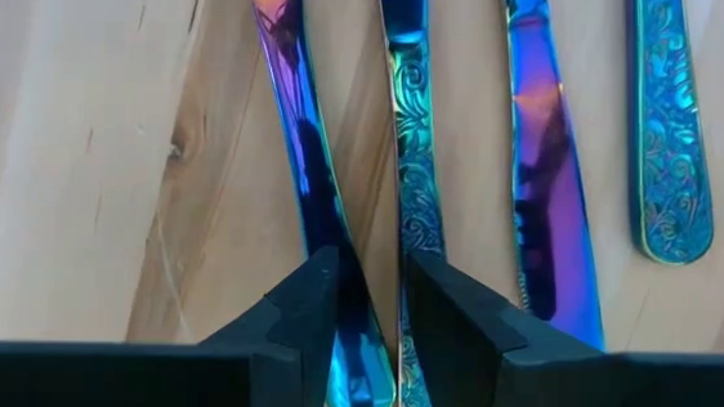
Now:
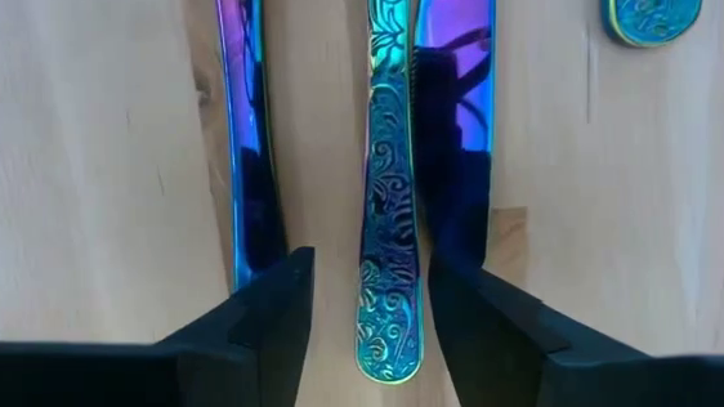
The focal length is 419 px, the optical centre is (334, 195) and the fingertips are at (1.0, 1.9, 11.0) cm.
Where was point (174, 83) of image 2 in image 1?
[152, 130]
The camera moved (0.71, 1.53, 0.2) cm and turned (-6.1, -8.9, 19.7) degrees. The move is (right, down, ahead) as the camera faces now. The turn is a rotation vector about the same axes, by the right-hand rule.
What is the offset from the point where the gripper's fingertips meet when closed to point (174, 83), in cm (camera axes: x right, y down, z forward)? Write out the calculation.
Same point in image 1: (152, 130)
Lens distortion: small
Corrected for the turn = (152, 130) rotated by (6.1, 8.9, -19.7) degrees = (204, 141)
Parallax in y = 141 - 83 = 58 px
Pixels from centre = 141 - 195 = -54 px
Depth = (focal length * move down - pixels from centre * move ahead) / parallax = (419 * 1.53 - (-54) * 0.2) / 58 = (641.07 - (-10.8)) / 58 = 651.87 / 58 = 11.2 cm
Right of the camera = (x - centre x) * depth / focal length = (174 - 334) * 11.2 / 419 = -4.3 cm
Down from the camera = (y - centre y) * depth / focal length = (83 - 195) * 11.2 / 419 = -3.0 cm
From the fingertips = (right, down, depth) - fingertips = (-4.3, -3.0, 11.2) - (1.0, 1.9, 11.0) = (-5.3, -4.9, 0.2) cm
Between the fingers? no
